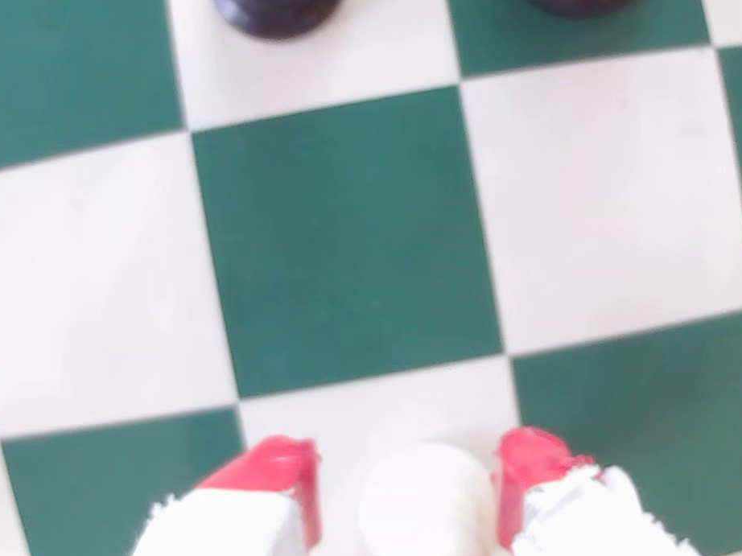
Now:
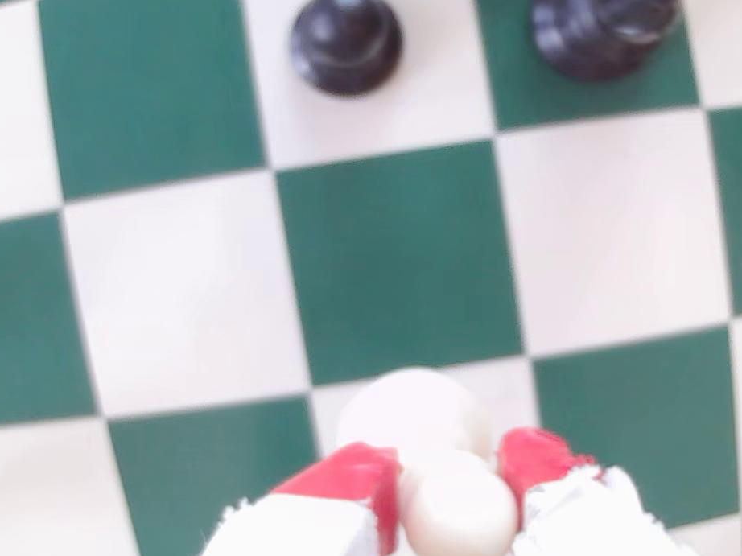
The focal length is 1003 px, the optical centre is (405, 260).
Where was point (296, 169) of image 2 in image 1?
[218, 129]
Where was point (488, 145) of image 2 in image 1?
[451, 93]
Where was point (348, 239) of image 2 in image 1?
[283, 213]
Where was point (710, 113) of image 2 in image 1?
[721, 52]
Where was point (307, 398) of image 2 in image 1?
[235, 412]
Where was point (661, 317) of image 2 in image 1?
[675, 302]
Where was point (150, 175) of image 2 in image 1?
[47, 142]
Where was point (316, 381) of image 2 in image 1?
[245, 391]
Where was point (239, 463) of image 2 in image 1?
[159, 492]
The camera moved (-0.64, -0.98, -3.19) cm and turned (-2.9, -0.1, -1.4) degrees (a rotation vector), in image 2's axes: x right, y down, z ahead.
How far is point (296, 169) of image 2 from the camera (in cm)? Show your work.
In image 1: (218, 129)
Lens distortion: small
Corrected for the turn = (218, 129) rotated by (2.9, 0.1, 1.4) degrees = (222, 72)
Parallax in y = 72 - 169 = -97 px
Pixels from centre = 72 - 260 = -188 px
Depth = (focal length · move down - pixels from centre · move ahead) / parallax = (1003 · (-0.98) - (-188) · (-3.19)) / (-97) = (-982.94 - 599.72) / (-97) = -1582.66 / (-97) = 16.3 cm
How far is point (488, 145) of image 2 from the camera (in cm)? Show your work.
In image 1: (451, 93)
Lens distortion: small
Corrected for the turn = (451, 93) rotated by (2.9, 0.1, 1.4) degrees = (458, 42)
Parallax in y = 42 - 145 = -103 px
Pixels from centre = 42 - 260 = -218 px
Depth = (focal length · move down - pixels from centre · move ahead) / parallax = (1003 · (-0.98) - (-218) · (-3.19)) / (-103) = (-982.94 - 695.42) / (-103) = -1678.36 / (-103) = 16.3 cm
